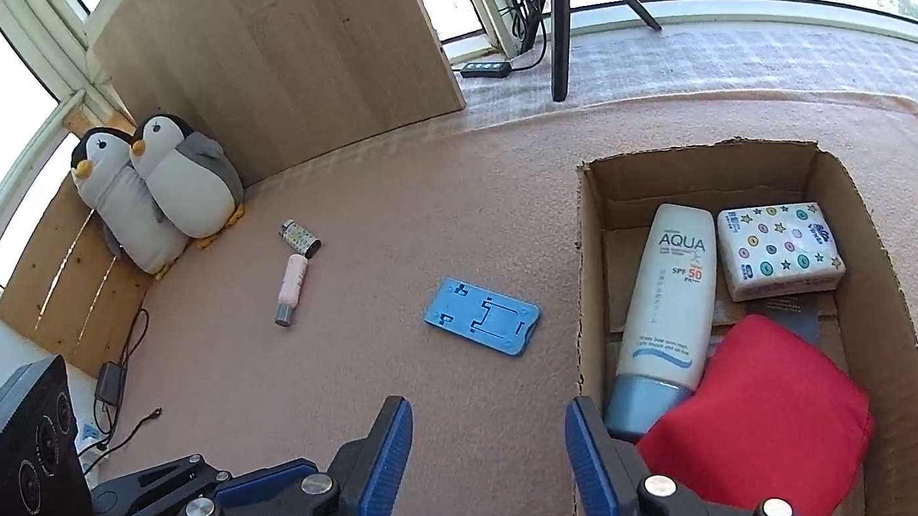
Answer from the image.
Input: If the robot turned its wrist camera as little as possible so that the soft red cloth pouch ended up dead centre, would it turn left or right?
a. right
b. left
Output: a. right
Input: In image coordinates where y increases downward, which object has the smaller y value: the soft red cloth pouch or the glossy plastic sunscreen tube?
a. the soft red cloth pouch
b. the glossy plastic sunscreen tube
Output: b. the glossy plastic sunscreen tube
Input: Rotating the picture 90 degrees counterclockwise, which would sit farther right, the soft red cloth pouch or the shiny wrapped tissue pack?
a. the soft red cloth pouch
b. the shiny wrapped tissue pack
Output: a. the soft red cloth pouch
